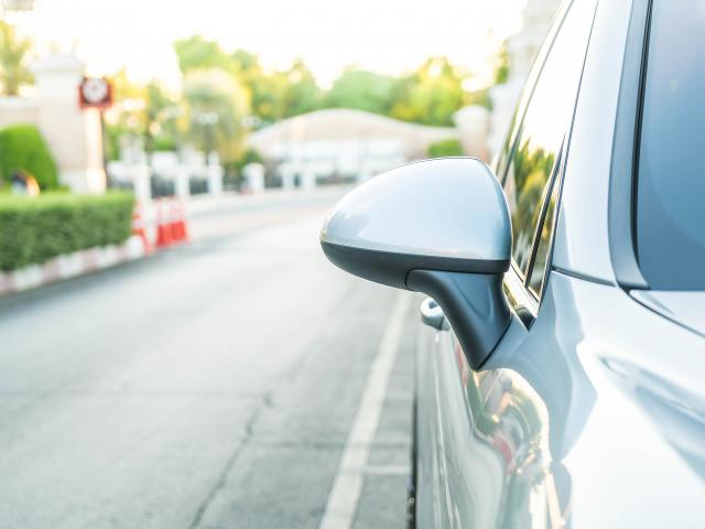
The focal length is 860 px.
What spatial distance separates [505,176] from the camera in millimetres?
2312

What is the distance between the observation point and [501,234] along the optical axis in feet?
4.09

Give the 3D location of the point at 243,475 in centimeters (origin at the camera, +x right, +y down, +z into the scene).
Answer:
(-53, 103, 422)

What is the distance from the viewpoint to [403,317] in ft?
29.3

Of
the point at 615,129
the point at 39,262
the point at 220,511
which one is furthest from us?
the point at 39,262

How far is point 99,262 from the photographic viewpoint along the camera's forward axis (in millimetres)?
14320

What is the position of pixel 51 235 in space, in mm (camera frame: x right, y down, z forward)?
(-4457, -432, 12734)

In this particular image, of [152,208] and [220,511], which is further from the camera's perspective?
[152,208]

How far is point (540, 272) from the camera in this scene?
1.33m

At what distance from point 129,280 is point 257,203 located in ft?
98.0

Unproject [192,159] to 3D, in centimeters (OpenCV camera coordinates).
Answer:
(-1032, -677, 5541)

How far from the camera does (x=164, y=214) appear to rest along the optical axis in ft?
59.9

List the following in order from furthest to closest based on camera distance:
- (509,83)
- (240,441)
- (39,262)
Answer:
1. (509,83)
2. (39,262)
3. (240,441)

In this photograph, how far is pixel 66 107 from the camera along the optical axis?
2258 cm

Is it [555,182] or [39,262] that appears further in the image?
[39,262]

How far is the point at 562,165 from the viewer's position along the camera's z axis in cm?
134

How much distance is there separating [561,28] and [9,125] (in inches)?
953

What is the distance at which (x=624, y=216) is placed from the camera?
118cm

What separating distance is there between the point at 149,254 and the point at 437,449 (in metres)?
15.0

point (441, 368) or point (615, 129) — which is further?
point (441, 368)

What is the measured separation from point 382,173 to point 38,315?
8.72 meters

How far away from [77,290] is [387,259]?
1081cm

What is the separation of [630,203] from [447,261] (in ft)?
0.87
